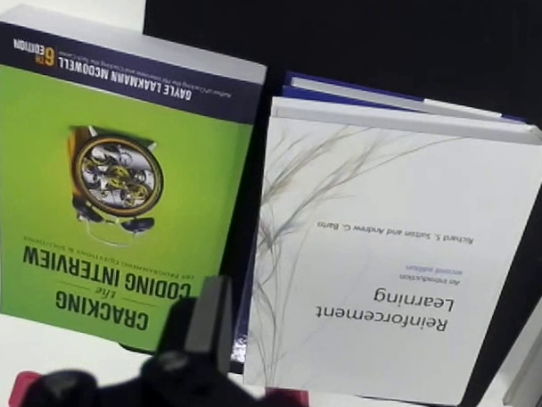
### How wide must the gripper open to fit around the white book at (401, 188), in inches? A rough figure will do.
7

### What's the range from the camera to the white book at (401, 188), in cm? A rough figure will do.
41

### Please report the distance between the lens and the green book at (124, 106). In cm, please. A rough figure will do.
42

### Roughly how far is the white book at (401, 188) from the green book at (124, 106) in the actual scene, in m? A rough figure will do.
0.20

